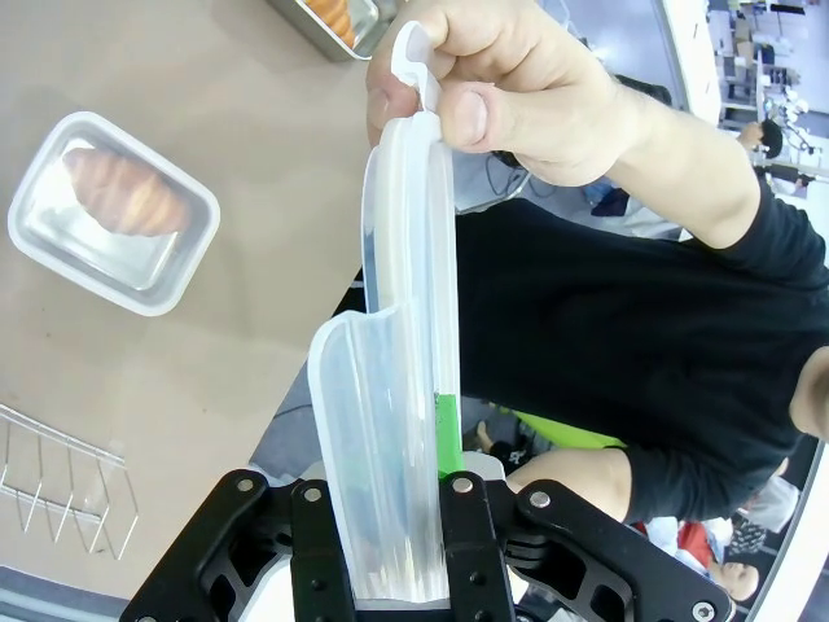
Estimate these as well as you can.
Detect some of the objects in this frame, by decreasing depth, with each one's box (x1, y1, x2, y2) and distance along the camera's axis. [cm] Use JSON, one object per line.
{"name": "metal tray", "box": [268, 0, 396, 62], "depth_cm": 52.1}
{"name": "metal wire rack", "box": [0, 404, 139, 560], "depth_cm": 39.0}
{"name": "croissant", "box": [62, 148, 190, 237], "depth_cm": 35.7}
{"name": "clear plastic container", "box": [8, 111, 220, 316], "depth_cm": 34.9}

